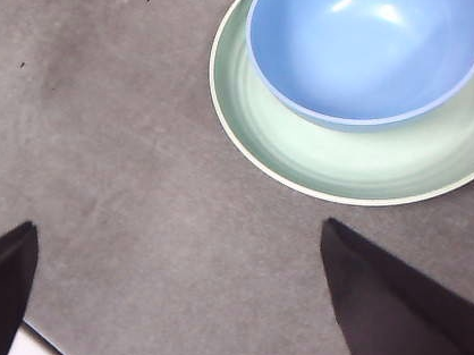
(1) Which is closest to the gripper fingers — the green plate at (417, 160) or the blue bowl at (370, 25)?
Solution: The green plate
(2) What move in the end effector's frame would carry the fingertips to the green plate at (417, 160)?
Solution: Right: 14.6 cm; down: 6.8 cm; forward: 17.9 cm
